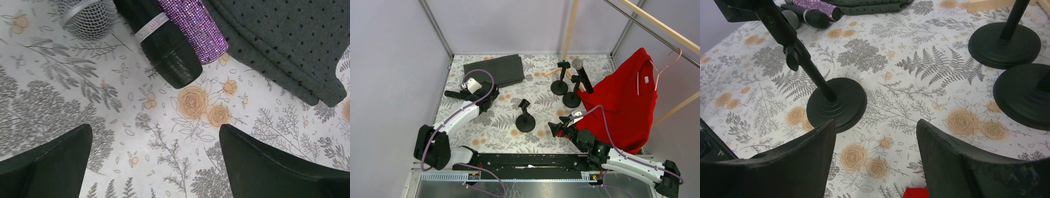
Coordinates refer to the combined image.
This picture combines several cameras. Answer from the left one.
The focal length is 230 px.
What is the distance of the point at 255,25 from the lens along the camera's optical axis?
0.274 m

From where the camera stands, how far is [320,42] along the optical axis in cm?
32.5

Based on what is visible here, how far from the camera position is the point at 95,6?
0.584 feet

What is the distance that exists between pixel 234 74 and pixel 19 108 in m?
0.240

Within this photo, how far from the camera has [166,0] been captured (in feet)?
0.722

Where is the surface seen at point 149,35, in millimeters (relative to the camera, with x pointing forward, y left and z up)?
(211, 24, 59)

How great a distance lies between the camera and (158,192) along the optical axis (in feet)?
0.866

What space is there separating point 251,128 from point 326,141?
0.496 ft

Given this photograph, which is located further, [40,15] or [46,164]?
[40,15]

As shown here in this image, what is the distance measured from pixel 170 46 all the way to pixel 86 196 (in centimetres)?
17.4

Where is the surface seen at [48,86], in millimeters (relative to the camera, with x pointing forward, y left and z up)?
(212, 121, 12)

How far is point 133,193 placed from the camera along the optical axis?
0.252 m

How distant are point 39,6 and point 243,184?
22.3 centimetres

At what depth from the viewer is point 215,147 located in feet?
0.953

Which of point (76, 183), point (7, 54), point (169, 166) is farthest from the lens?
point (169, 166)

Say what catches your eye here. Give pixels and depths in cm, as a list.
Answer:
- black microphone [168,54]: 21.5 cm
- purple glitter microphone [179,12]: 22.4 cm

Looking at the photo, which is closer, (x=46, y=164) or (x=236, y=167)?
(x=46, y=164)

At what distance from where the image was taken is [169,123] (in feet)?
0.866
